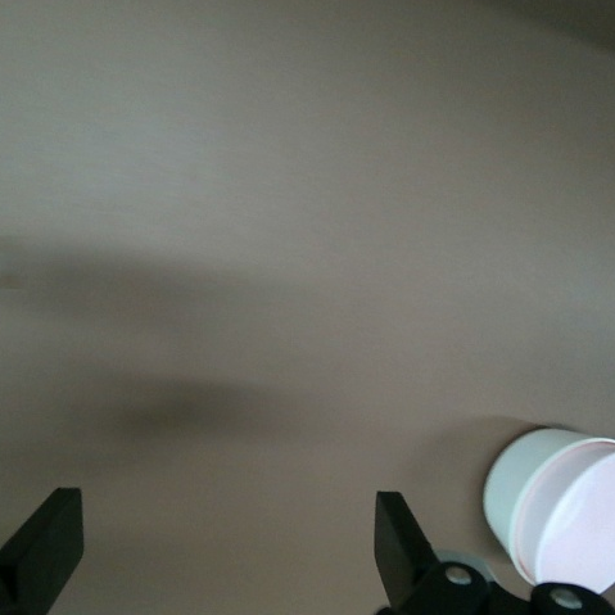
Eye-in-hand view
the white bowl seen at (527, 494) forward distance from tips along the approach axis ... 16.8 centimeters.
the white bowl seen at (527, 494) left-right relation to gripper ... Right.
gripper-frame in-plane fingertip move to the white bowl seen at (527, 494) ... Right: 19.2 centimeters, down: 7.8 centimeters.
